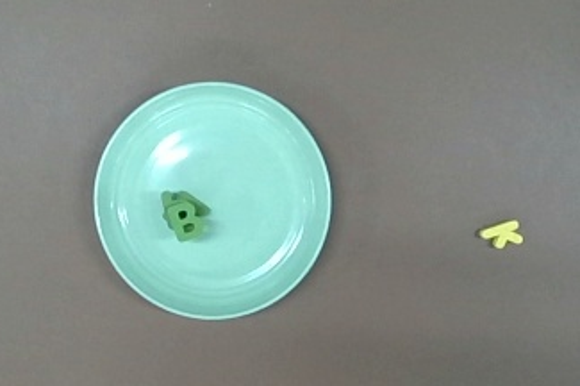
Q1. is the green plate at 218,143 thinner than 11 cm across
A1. No.

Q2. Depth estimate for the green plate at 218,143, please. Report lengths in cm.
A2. 60

